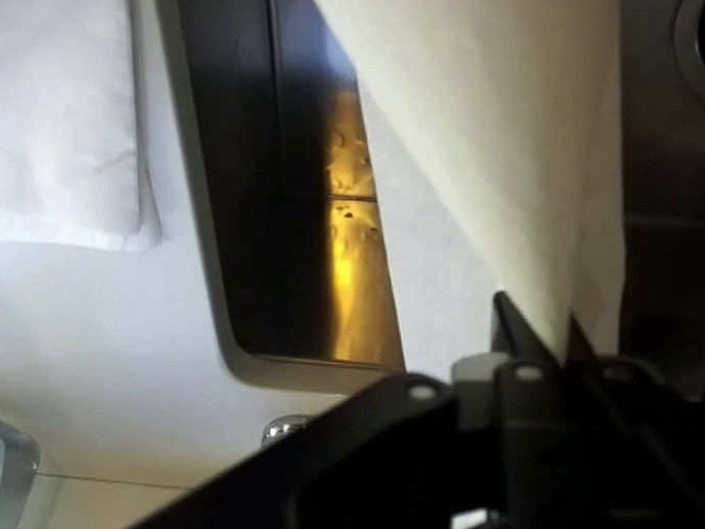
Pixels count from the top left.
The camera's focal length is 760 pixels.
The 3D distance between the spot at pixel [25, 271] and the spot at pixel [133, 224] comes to 7.1 cm.
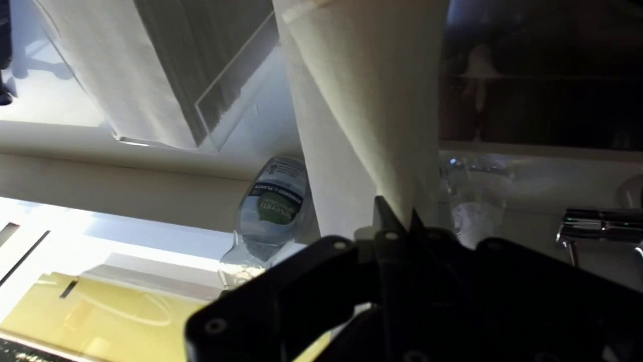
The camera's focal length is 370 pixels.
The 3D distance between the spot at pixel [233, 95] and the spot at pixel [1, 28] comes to 35.9 cm.
